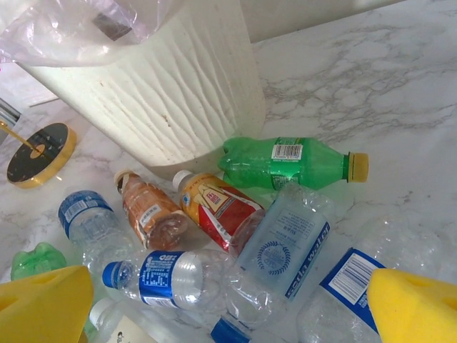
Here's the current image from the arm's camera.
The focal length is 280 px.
Prompt: Which side of the frame must the yellow-orange cap @ (358, 160) be shifted toward so it is in line with the gripper?
Response: Left.

Prompt: Horizontal direction for moving the yellow-orange cap @ (358, 160) to the bottle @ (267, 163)? (left/right)
Response: Left.

Prompt: Does the blue printed label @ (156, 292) lie within 50 cm of the gripper's fingertips in a direct line? (yes/no)
Response: Yes.

Prompt: Which vertical direction in the frame gets the blue printed label over to the yellow-orange cap @ (358, 160)?
Response: Up.

Prompt: To put the blue printed label at the bottle, which way in the frame must it move? Answer with up or down.
Response: Up.

Prompt: Would the gripper's fingertips pass the bottle on a forward move of 9.8 cm? (yes/no)
Response: No.

